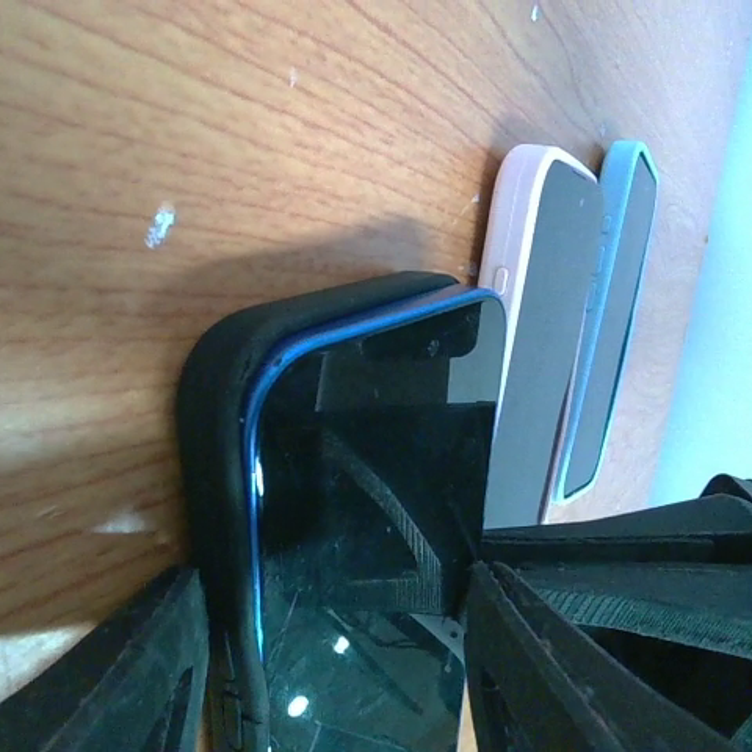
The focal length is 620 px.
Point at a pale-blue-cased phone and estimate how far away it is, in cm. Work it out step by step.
Position in the image: (618, 300)
Edge pixels: (585, 488), (634, 141)
Size in pixels = √((634 − 585)² + (488 − 141)²) = 350 px
Physical size ≈ 15.4 cm
Depth = focal length × physical size ÷ size in pixels = 620 × 15.4 ÷ 350 = 27.3 cm
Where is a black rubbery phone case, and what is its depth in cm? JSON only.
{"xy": [209, 455], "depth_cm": 8.4}
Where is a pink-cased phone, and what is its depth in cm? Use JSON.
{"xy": [544, 314], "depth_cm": 17.6}
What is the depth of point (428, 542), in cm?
11.7
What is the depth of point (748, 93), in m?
0.638
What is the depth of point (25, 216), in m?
0.065
